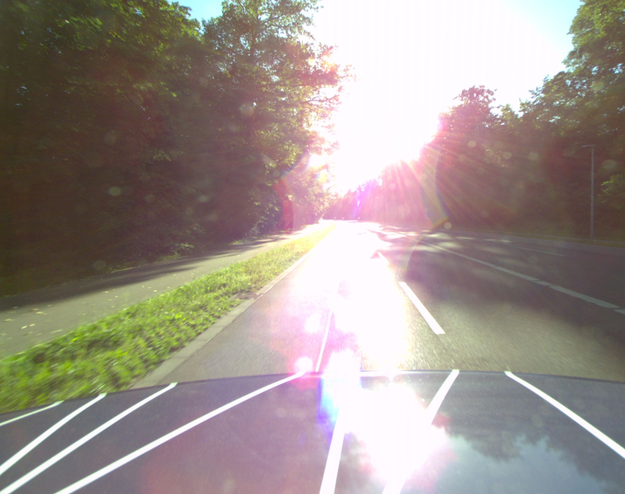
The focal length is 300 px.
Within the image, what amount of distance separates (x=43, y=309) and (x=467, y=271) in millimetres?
9740

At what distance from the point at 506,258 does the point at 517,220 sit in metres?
20.6

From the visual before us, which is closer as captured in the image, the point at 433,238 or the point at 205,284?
the point at 205,284

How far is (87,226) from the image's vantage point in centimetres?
1075

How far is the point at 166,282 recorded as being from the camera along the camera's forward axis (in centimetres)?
890

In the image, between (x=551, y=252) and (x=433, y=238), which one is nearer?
(x=551, y=252)

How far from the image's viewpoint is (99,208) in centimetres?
1153

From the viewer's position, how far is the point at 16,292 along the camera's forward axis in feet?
25.3

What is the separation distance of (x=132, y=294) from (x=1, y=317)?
1.96 m

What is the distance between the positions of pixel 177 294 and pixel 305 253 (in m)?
7.87

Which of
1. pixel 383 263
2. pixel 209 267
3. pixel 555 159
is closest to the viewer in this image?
pixel 383 263

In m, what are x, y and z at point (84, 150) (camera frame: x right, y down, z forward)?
(-7.69, -3.37, 11.30)

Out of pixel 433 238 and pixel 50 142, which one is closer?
pixel 50 142

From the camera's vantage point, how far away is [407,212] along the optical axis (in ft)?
235

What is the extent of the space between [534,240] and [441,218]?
3705cm

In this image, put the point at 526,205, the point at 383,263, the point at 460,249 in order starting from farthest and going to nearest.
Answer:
1. the point at 526,205
2. the point at 460,249
3. the point at 383,263

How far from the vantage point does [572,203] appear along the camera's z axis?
25700 millimetres

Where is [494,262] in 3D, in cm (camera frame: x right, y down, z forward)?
(615, 51, 942)

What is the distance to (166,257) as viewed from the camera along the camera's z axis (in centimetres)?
1345

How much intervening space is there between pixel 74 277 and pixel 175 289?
327cm

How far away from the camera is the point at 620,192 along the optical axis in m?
16.1

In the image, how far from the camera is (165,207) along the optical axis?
12363mm

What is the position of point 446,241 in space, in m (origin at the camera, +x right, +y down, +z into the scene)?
(7.90, -0.30, 16.72)
